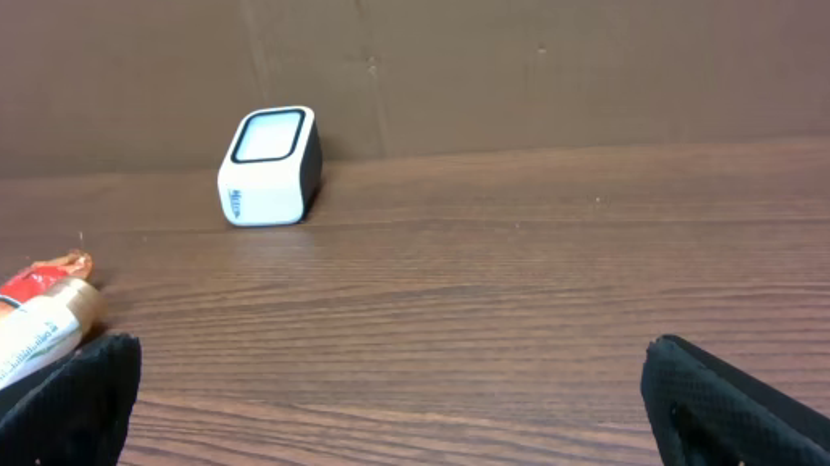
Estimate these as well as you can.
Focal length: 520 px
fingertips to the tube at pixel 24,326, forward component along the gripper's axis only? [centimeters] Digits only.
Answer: 22
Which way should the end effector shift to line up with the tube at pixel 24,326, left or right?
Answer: left
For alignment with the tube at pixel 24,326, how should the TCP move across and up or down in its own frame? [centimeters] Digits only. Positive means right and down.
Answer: -26, 18
